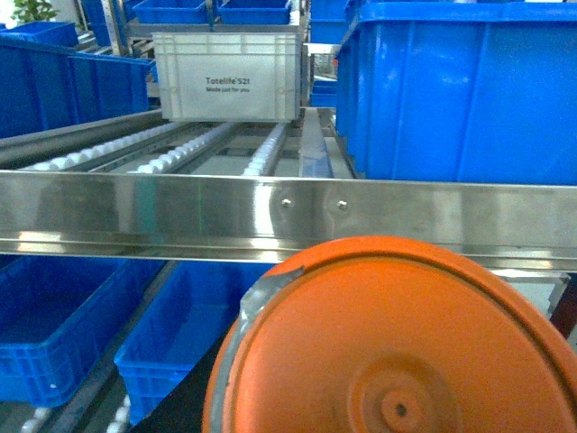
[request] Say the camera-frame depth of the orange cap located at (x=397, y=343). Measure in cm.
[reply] I'd estimate 8.0 cm.
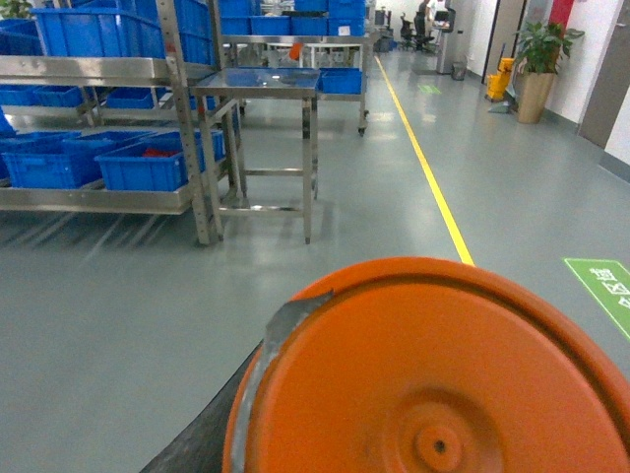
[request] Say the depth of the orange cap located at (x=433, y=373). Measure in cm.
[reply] I'd estimate 9.0 cm.
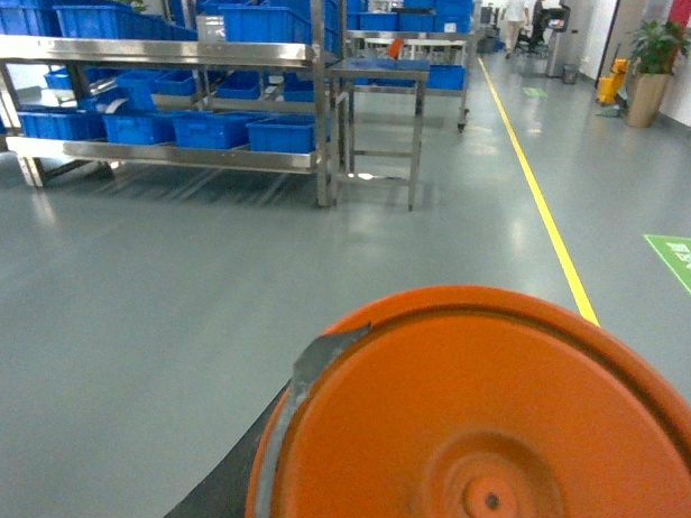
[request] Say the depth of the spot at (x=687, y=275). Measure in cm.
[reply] I'd estimate 204.5 cm.
